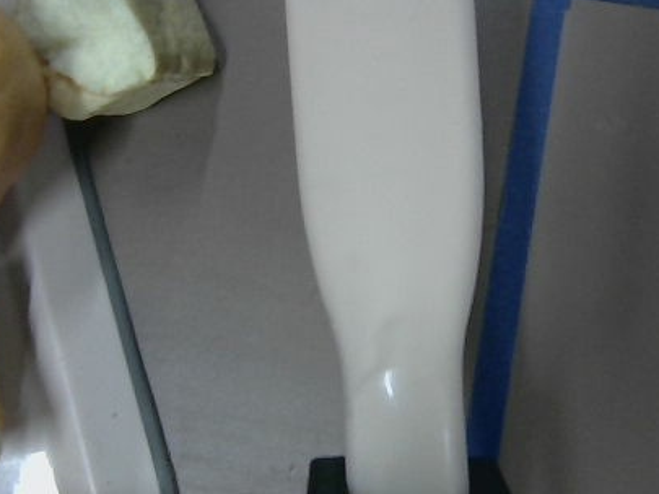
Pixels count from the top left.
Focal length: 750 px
Operator: Need depth of the point at (487,424) from the camera. (in mm) Tell me briefly.
Robot: Roughly 219 millimeters from the viewpoint.
Operator: Tell me if the point at (360,195) is nearer to the camera than 70 millimeters.
Robot: no
Operator: Need the closer of the point at (373,43) and the point at (259,450) to the camera. Tell me briefly.
Robot: The point at (373,43), by the look of it.
